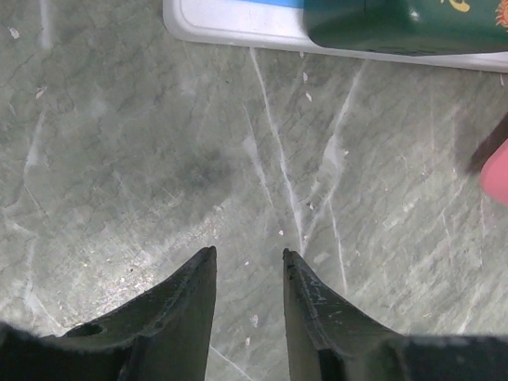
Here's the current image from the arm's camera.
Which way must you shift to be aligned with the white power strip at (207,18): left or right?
Left
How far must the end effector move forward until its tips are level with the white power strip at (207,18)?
2.2 inches
